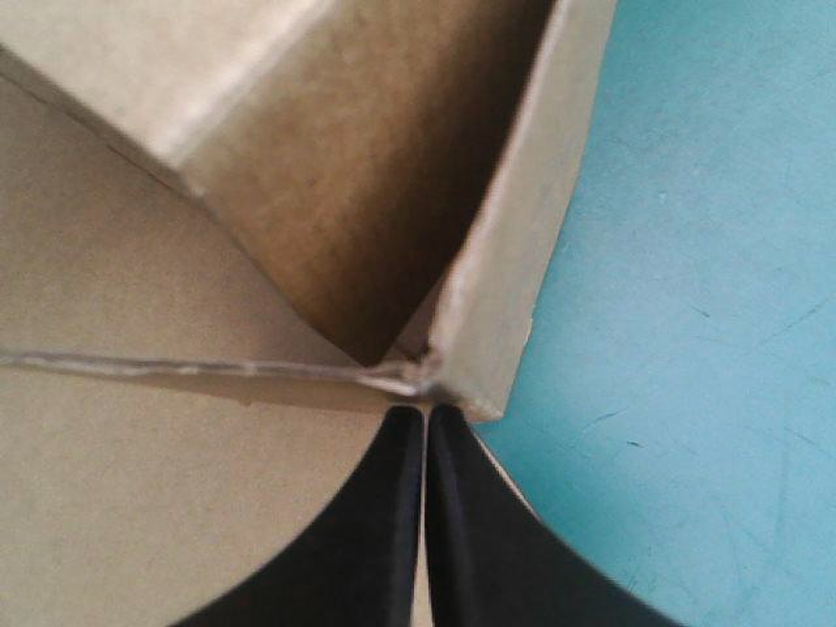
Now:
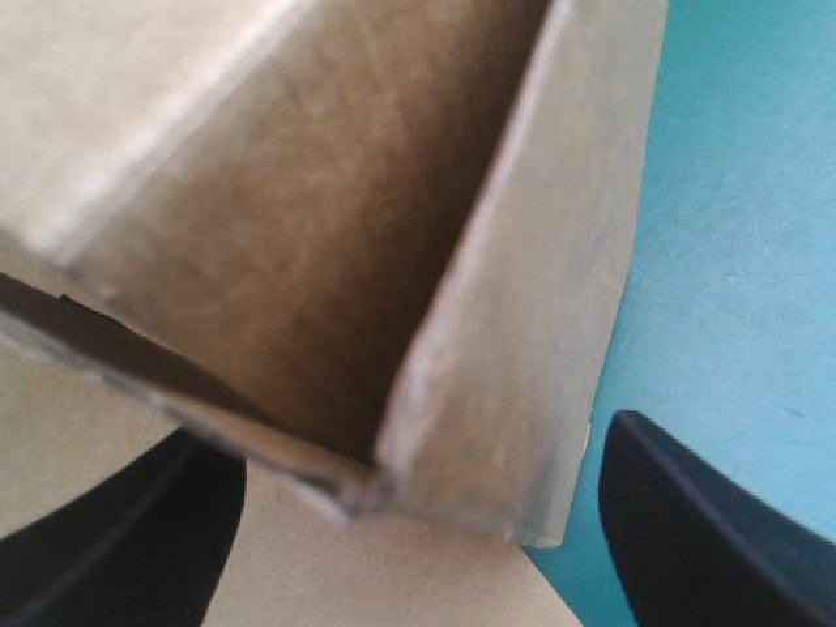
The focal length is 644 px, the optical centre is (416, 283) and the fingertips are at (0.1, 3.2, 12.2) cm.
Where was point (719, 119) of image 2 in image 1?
[666, 48]
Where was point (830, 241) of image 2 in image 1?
[749, 167]
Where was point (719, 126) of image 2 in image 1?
[665, 54]
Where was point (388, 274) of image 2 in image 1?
[384, 196]
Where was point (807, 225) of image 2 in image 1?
[732, 152]
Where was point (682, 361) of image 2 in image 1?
[613, 265]
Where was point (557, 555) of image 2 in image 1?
[496, 427]
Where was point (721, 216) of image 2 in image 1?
[659, 138]
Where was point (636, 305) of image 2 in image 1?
[578, 214]
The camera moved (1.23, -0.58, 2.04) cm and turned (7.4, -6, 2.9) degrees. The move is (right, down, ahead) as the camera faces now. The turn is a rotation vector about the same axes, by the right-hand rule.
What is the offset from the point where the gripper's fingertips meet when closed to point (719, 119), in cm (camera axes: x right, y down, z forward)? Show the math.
Same point in image 1: (666, 48)
Lens distortion: small
Without the rotation = (666, 48) rotated by (-7.4, 6, -2.9) degrees = (725, 116)
Disparity in x = 725 - 719 = 6 px, too small to triangulate
Estimated depth ≈ 24.6 cm
Right of the camera ≈ 11.4 cm
Down from the camera ≈ -6.2 cm
Offset = (right, down, depth) - fingertips = (11.4, -6.2, 24.6) - (0.1, 3.2, 12.2) = (11.3, -9.4, 12.4) cm
Between the fingers? no
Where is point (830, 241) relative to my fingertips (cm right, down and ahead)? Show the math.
Same point in image 1: (749, 167)
Lens distortion: small, but the point shifts too little to triangulate reliably
Estimated depth ≈ 22.2 cm
Right of the camera ≈ 14.1 cm
Down from the camera ≈ -1.4 cm
Offset = (right, down, depth) - fingertips = (14.1, -1.4, 22.2) - (0.1, 3.2, 12.2) = (14.0, -4.6, 10.0) cm
Between the fingers? no
